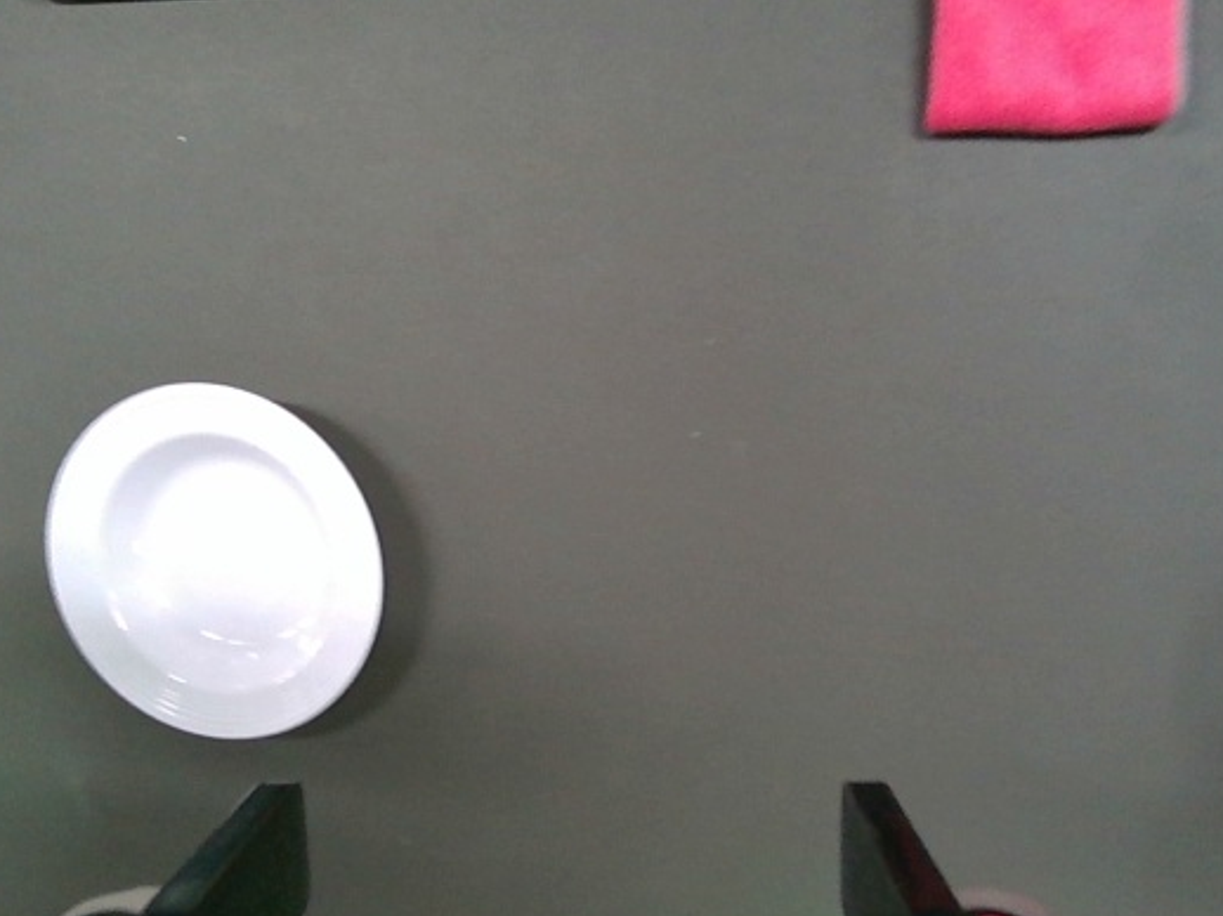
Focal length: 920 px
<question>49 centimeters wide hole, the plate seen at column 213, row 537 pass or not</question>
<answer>Yes</answer>
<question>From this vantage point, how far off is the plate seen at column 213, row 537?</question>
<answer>57.5 centimeters</answer>
